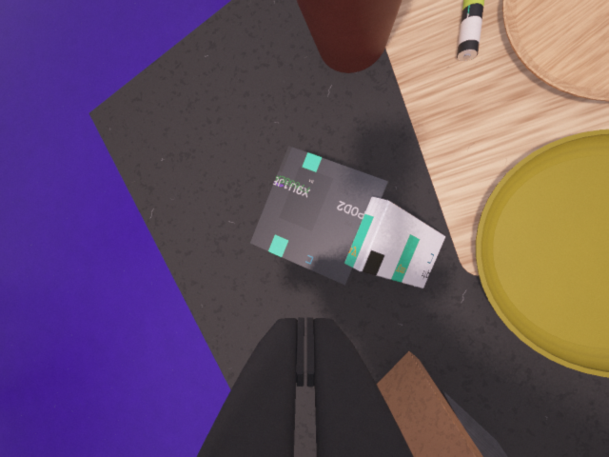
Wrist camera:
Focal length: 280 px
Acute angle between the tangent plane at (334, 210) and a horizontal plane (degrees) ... 0
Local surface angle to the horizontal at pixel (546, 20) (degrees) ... 0
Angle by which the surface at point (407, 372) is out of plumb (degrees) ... 12
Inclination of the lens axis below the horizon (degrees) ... 79
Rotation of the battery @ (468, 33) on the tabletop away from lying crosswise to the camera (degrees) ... 83
